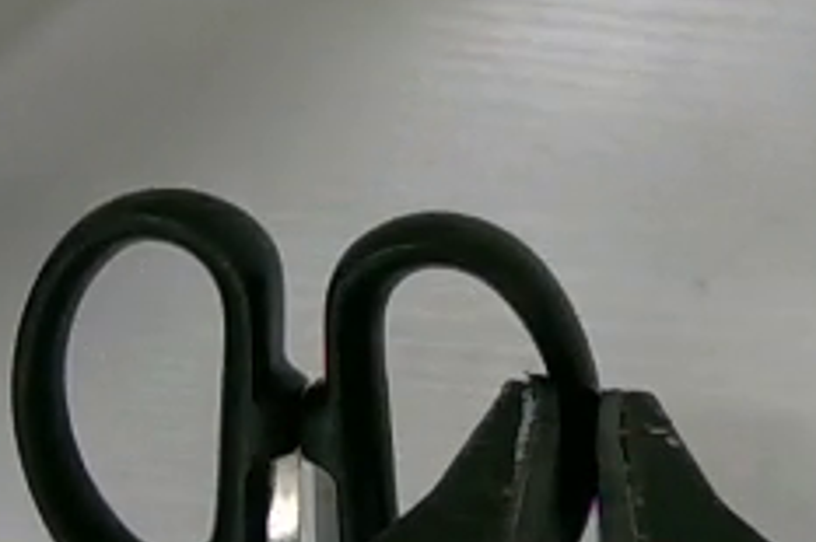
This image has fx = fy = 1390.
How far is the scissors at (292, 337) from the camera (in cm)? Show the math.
True size ≈ 6.0 cm
Edges: (41, 509), (468, 217)
Size in pixels = √((468 − 41)² + (509 − 217)²) = 517 px
Distance = focal length × true size / size in pixels = 1390 × 6.0 / 517 = 16.1 cm
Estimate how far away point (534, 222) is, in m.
0.264
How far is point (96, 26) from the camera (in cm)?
28.4
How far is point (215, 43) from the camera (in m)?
0.278
